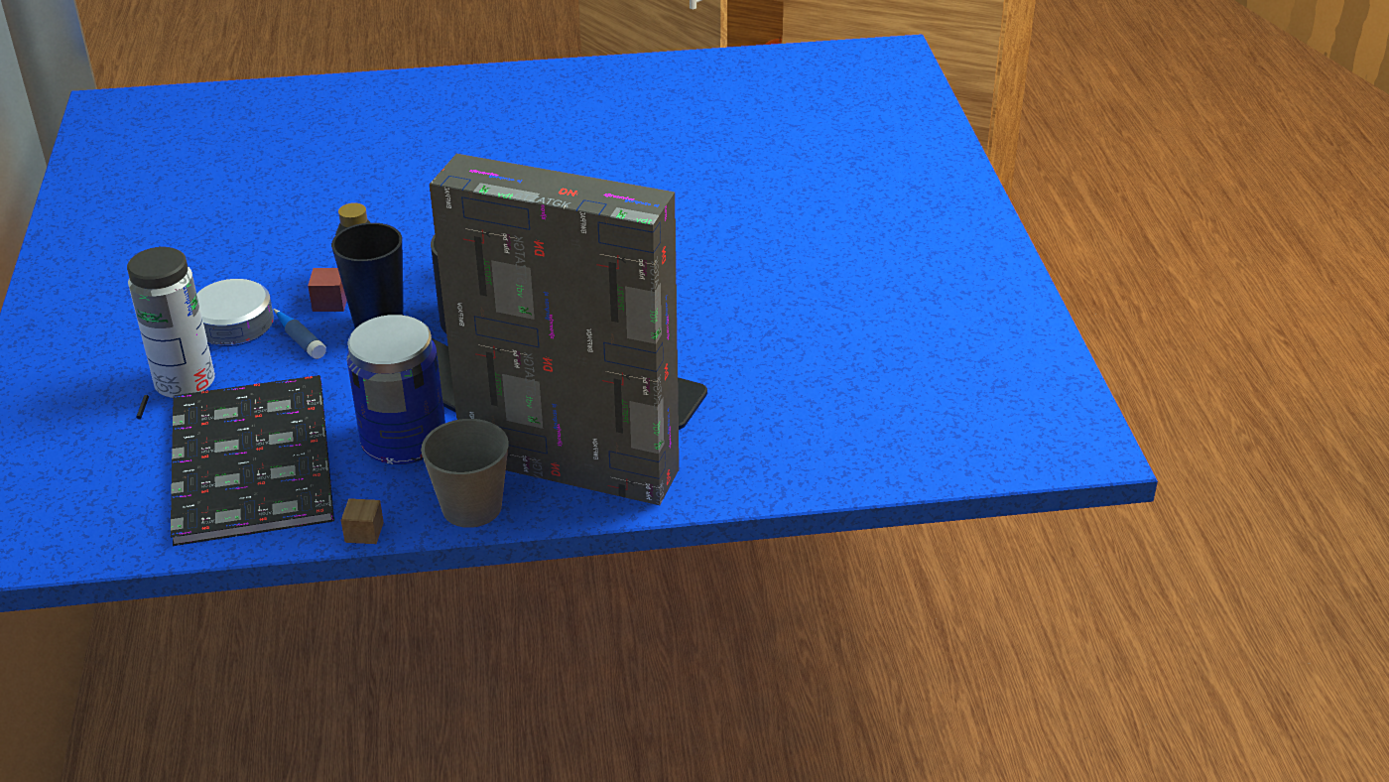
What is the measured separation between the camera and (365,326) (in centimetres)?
164.1

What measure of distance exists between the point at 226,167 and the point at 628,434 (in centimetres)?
81.5

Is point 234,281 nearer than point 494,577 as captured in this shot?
Yes

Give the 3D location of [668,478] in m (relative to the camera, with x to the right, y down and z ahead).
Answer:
(-0.025, 0.084, 1.635)

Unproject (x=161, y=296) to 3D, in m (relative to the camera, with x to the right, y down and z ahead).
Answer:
(-0.522, -0.093, 1.676)

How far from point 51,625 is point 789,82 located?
1192 millimetres

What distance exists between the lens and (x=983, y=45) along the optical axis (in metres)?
2.646

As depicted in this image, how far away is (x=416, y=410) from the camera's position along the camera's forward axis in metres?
1.636

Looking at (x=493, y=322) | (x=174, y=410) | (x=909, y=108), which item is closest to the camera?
(x=493, y=322)

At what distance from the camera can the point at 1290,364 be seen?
283.8 cm

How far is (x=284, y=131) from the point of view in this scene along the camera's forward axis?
2.195 meters

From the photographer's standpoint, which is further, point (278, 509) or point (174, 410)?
point (174, 410)

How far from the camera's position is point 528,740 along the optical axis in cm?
221.7

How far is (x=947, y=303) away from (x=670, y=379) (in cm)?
44.2

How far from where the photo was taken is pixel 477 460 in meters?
1.629

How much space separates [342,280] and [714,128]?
0.605 m

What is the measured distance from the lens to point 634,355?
5.002 feet
